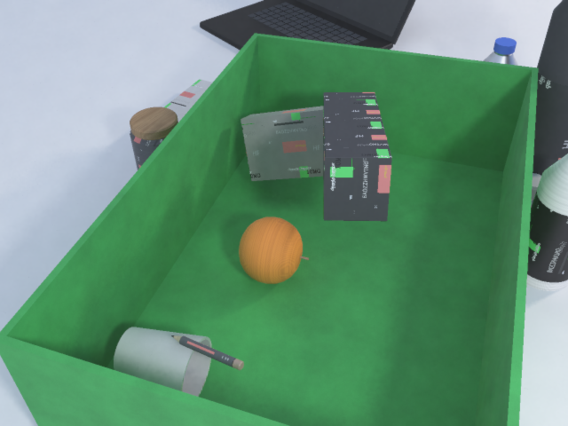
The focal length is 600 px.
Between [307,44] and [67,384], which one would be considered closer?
[67,384]

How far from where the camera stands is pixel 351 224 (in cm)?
82.8

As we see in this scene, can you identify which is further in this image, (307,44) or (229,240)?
(307,44)

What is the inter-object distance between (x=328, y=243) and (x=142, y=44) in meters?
0.715

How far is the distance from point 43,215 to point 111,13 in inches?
28.44

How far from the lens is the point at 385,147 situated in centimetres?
59.8

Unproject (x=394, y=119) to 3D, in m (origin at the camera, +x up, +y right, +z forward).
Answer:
(0.141, 0.166, 0.915)

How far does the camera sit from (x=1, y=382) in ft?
2.121

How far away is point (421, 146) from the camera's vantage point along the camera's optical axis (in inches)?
36.65

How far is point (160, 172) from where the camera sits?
26.99 inches

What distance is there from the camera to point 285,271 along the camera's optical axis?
70.6 cm

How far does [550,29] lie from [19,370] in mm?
736

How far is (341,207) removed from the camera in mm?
605

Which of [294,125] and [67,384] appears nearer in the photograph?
[67,384]

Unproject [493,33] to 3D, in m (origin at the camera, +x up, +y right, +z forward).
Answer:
(0.376, 0.438, 1.277)

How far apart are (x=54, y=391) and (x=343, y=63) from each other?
601 mm

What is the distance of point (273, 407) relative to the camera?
618 mm
